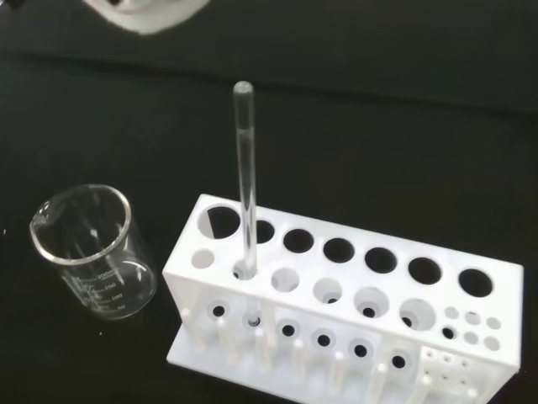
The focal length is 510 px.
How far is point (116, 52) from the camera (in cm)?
63.6
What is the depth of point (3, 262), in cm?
46.1
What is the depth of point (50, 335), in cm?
41.6
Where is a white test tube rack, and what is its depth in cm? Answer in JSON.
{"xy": [353, 312], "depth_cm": 31.8}
